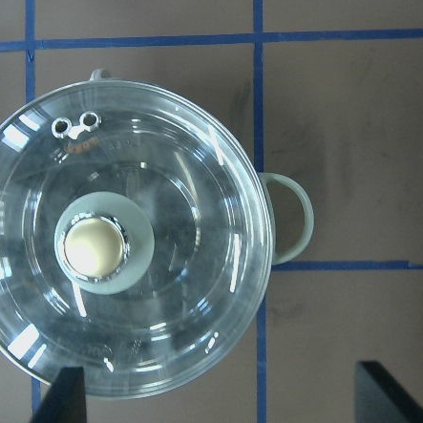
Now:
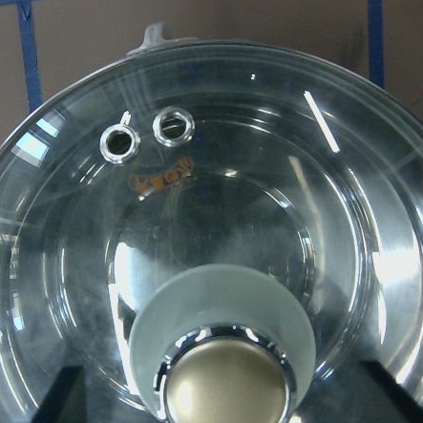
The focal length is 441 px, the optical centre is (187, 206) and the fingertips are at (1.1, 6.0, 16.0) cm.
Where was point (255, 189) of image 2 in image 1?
[157, 174]
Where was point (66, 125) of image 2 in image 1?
[38, 119]
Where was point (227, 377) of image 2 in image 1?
[97, 235]
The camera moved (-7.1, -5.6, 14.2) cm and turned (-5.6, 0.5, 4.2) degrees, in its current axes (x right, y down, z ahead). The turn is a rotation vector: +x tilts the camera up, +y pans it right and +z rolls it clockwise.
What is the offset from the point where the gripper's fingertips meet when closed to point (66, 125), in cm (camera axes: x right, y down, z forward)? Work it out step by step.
In image 1: (38, 119)
Lens distortion: small
Corrected for the turn = (38, 119) rotated by (5.6, -0.5, -4.2) degrees = (22, 85)
Shift in x = 22 − 66 = -44 px
Pixels from centre = 22 − 187 = -165 px
Depth = (focal length × move right − pixels from centre × move ahead) / shift = (441 × (-7.1) − (-165) × 14.2) / (-44) = (-3131.1 − (-2343)) / (-44) = -788.1 / (-44) = 17.9 cm
Right of the camera = (x − centre x) × depth / focal length = (66 − 187) × 17.9 / 441 = -4.9 cm
Down from the camera = (y − centre y) × depth / focal length = (125 − 206) × 17.9 / 441 = -3.3 cm
From the fingertips = (right, down, depth) − fingertips = (-4.9, -3.3, 17.9) − (1.1, 6.0, 16.0) = (-6.0, -9.3, 1.9) cm
Is that point where the fingertips would close? no
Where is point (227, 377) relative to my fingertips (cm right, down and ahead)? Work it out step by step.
In image 1: (97, 235)
Lens distortion: small
Corrected for the turn = (97, 235) rotated by (5.6, -0.5, -4.2) degrees = (94, 199)
Shift in y = 199 − 377 = -178 px
Pixels from centre = 199 − 206 = -7 px
Depth = (focal length × move down − pixels from centre × move ahead) / shift = (441 × (-5.6) − (-7) × 14.2) / (-178) = (-2469.6 − (-99.4)) / (-178) = -2370.2 / (-178) = 13.3 cm
Right of the camera = (x − centre x) × depth / focal length = (227 − 187) × 13.3 / 441 = 1.2 cm
Down from the camera = (y − centre y) × depth / focal length = (377 − 206) × 13.3 / 441 = 5.2 cm
From the fingertips = (right, down, depth) − fingertips = (1.2, 5.2, 13.3) − (1.1, 6.0, 16.0) = (0.1, -0.8, -2.7) cm
Is that point where the fingertips would close? maybe
